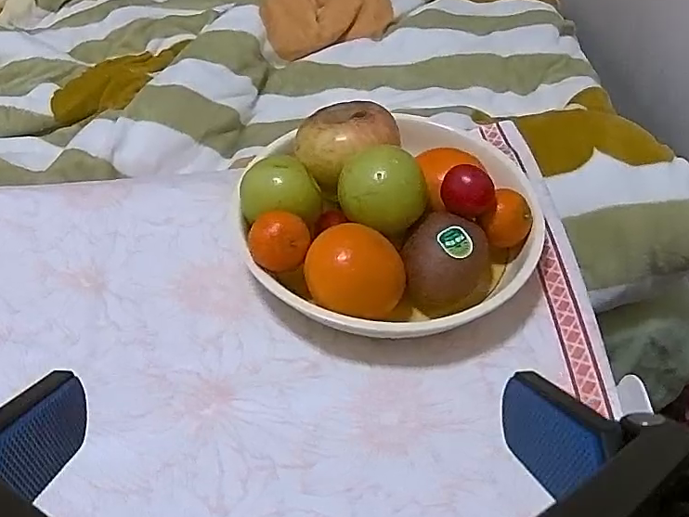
Where should a robot be, left or right of the small red fruit at (467,191), to push it away from the side edge of the picture it's nearest?
(A) right
(B) left
Answer: A
Is more or less of the small red fruit at (467,191) found on the photo's left half than on its right half?
(A) less
(B) more
Answer: A
